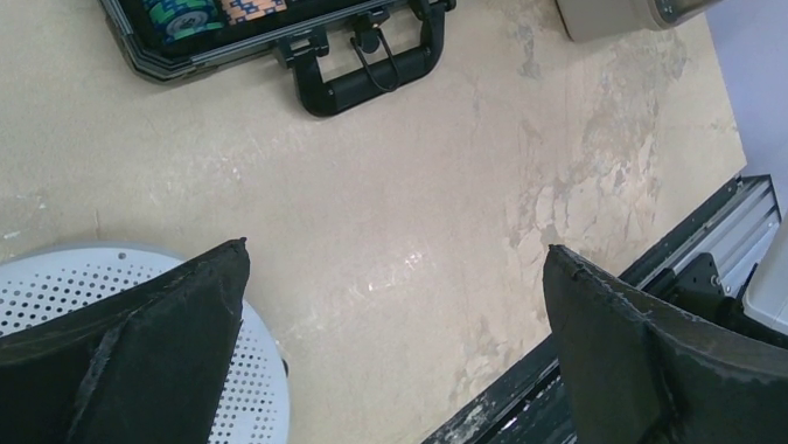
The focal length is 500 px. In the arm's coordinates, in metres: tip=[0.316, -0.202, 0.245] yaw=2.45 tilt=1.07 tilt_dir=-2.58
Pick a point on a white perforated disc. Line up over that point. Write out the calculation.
White perforated disc: pixel (39, 288)
Spot straight below the gripper: (240, 245)
Gap right in the picture ≈ -0.103 m
Gap up in the picture ≈ -0.019 m
Picture right, in the arm's axes = (cos(yaw), sin(yaw)) = (cos(2.45), sin(2.45)) = (-0.770, 0.638)
Picture up, in the arm's axes = (-sin(yaw), cos(yaw)) = (-0.638, -0.770)
Move = gap right × picture right + gap up × picture up = -0.103 × (-0.770, 0.638) + (-0.019) × (-0.638, -0.770) = (0.091, -0.051) m
New position = tip + move = (0.316, -0.202) + (0.091, -0.051) = (0.407, -0.253) m
Distance to move = √(0.091² + (-0.051)²) = 0.104 m
Already lined up (within 0.02 m)? 0.104 ≥ 0.02, so no
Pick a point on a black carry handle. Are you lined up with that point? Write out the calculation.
Black carry handle: pixel (327, 98)
Spot straight below the gripper: (240, 245)
Gap right in the picture ≈ 0.050 m
Gap up in the picture ≈ 0.105 m
Picture right, in the arm's axes = (cos(yaw), sin(yaw)) = (cos(2.45), sin(2.45)) = (-0.770, 0.638)
Picture up, in the arm's axes = (-sin(yaw), cos(yaw)) = (-0.638, -0.770)
Move = gap right × picture right + gap up × picture up = 0.050 × (-0.770, 0.638) + 0.105 × (-0.638, -0.770) = (-0.105, -0.049) m
New position = tip + move = (0.316, -0.202) + (-0.105, -0.049) = (0.211, -0.251) m
Distance to move = √((-0.105)² + (-0.049)²) = 0.116 m
Lined up (within 0.02 m)? 0.116 ≥ 0.02, so no
